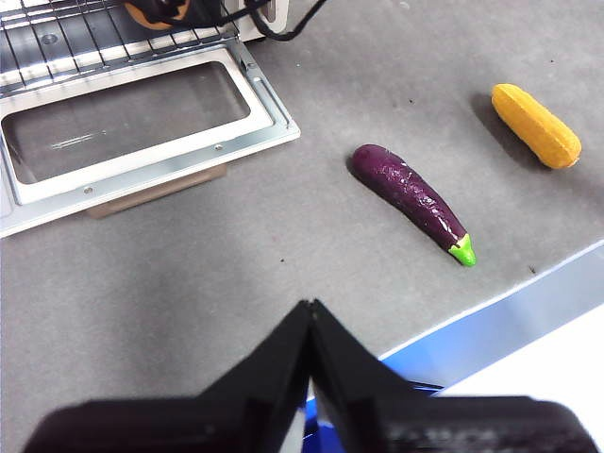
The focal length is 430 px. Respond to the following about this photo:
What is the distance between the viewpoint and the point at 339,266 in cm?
42.9

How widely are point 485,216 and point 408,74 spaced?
215 mm

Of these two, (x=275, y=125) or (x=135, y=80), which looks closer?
(x=275, y=125)

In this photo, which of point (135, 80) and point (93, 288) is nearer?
point (93, 288)

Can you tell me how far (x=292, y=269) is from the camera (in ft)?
1.38

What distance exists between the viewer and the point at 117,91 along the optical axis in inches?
18.77

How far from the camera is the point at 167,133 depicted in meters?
0.46

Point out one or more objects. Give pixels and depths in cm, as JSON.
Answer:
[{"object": "oven door", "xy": [275, 124], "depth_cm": 43.9}, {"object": "grey table", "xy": [190, 265], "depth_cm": 40.7}]

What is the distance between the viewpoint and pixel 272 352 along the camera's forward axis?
0.10m

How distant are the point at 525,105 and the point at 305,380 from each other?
20.38 inches

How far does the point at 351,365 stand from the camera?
0.09 m

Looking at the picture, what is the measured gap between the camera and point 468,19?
62.7 cm

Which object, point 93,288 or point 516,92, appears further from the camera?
point 516,92

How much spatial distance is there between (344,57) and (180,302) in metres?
0.37

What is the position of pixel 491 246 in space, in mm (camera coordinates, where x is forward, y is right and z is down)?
(465, 197, 21)

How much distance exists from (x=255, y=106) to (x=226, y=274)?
0.18m

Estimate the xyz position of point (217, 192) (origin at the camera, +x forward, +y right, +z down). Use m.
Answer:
(0.444, -0.095, -0.035)

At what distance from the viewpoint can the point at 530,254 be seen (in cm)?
46.7
